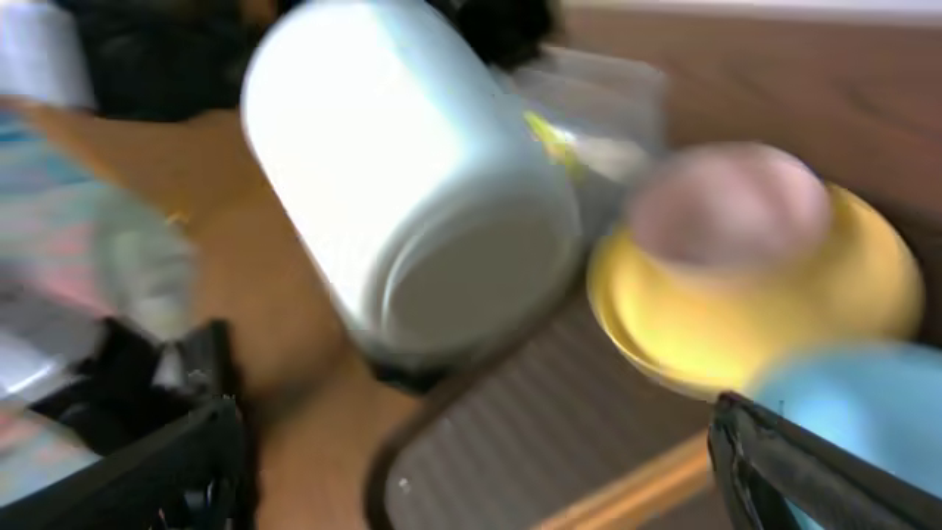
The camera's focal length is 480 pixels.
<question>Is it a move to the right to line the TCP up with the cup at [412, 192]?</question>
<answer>No</answer>
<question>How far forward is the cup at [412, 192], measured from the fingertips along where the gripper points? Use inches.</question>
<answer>1.1</answer>
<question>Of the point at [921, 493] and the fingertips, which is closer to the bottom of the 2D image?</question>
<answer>The point at [921, 493]</answer>
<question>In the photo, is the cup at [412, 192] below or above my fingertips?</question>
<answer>Above</answer>
